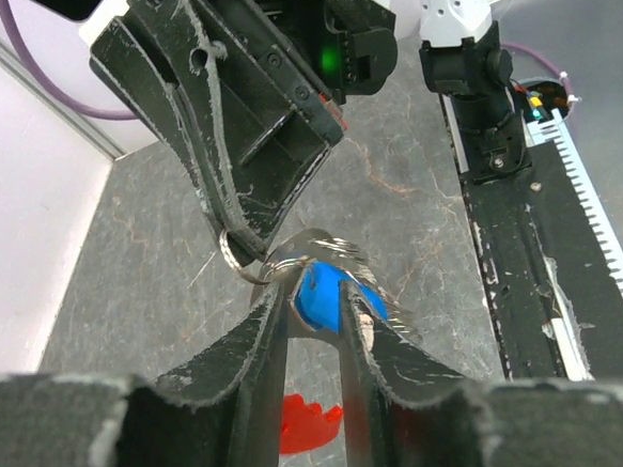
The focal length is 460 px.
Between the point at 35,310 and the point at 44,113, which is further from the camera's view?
the point at 44,113

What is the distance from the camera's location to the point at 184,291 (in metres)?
0.69

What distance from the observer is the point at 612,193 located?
47.2 centimetres

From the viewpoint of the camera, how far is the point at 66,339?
757 millimetres

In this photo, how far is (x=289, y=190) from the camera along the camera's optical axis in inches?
7.04

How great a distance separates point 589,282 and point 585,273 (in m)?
0.01

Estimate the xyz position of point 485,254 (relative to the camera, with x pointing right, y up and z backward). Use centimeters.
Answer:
(19.0, -2.3, -50.2)

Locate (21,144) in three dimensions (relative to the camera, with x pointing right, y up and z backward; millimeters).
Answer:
(-543, 166, -866)

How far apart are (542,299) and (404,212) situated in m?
0.20

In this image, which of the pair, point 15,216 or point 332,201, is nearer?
point 332,201

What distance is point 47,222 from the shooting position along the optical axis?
2.865ft

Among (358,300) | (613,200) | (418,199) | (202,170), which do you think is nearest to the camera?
(358,300)

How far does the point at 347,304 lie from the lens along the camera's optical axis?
0.12 m

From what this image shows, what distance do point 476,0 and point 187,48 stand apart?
1.248ft

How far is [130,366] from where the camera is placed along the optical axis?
2.150 ft

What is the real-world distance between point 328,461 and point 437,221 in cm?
29.2

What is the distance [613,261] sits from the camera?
1.430ft

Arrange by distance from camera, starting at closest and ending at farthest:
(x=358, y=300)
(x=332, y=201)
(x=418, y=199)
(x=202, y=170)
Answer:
(x=358, y=300), (x=202, y=170), (x=418, y=199), (x=332, y=201)

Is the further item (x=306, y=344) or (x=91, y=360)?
(x=91, y=360)

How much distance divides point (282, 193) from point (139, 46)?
85mm

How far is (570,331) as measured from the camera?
41.9 cm

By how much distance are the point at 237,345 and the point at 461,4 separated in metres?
0.46

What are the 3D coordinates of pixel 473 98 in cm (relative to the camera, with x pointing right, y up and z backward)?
(19.0, 15.8, -53.7)
